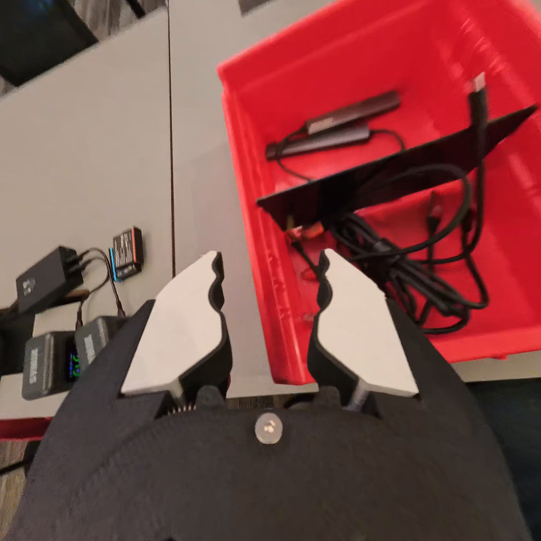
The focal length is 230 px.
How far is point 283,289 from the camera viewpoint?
19.8 centimetres

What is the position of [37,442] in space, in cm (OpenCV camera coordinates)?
(-115.2, 84.8, 112.0)

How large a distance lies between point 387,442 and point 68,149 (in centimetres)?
64.9

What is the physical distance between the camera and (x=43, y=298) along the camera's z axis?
0.346 metres

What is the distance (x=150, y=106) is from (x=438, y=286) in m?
0.515

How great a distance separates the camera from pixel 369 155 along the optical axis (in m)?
0.259

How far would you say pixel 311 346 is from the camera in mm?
73

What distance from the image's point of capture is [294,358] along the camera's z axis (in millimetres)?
179

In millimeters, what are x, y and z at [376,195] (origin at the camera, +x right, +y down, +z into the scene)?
(99, -70, 211)

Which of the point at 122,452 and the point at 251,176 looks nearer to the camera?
the point at 122,452

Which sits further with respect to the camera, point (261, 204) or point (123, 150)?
point (123, 150)

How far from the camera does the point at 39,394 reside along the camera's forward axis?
0.260m

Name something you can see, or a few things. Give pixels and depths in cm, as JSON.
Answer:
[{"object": "black divider", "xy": [380, 175], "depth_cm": 18.5}, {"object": "red bin", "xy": [292, 88], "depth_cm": 24.4}]

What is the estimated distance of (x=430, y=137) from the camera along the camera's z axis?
244 millimetres

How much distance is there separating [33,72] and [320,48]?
107.9cm

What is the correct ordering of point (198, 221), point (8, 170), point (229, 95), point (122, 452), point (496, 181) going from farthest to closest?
point (8, 170) → point (198, 221) → point (229, 95) → point (496, 181) → point (122, 452)

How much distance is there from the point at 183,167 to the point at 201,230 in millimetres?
113

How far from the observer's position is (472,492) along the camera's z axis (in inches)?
1.71
